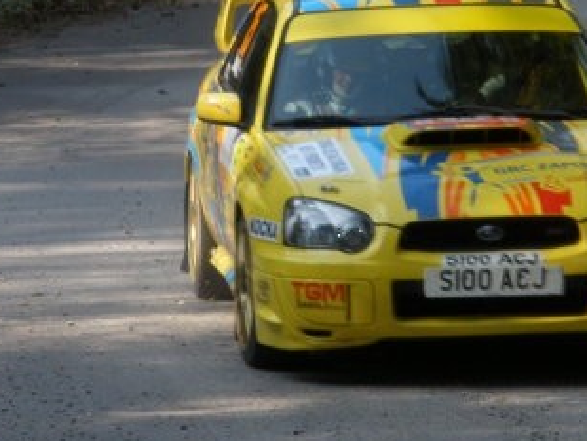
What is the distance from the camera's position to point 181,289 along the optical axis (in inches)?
972

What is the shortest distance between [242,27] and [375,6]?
219 cm

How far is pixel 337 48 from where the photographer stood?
73.7 feet

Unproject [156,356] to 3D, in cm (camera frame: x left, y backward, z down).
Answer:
(58, -2160, 58)

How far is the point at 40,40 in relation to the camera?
43.8 m

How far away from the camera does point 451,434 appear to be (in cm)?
1854

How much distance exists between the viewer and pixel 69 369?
21.0 metres

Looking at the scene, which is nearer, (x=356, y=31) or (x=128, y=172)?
(x=356, y=31)

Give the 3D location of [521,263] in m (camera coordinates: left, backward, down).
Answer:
(-0.89, -19.75, 0.17)

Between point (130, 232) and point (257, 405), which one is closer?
point (257, 405)

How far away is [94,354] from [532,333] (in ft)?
8.28

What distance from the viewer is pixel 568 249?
19.8 m

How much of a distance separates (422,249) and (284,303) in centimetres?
71

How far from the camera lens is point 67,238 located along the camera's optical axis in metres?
27.3

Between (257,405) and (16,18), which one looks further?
(16,18)

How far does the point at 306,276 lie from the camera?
20003 mm

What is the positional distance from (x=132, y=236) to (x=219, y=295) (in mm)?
3195

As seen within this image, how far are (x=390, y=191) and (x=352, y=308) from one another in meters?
0.50

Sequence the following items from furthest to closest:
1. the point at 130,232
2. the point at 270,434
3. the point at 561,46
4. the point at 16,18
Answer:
the point at 16,18 → the point at 130,232 → the point at 561,46 → the point at 270,434

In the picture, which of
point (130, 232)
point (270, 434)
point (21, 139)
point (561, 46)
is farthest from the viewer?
point (21, 139)

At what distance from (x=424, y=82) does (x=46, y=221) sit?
6724 mm

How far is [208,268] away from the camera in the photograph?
24.3 meters

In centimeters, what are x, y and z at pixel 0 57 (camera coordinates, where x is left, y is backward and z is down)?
(242, -4197, -134)
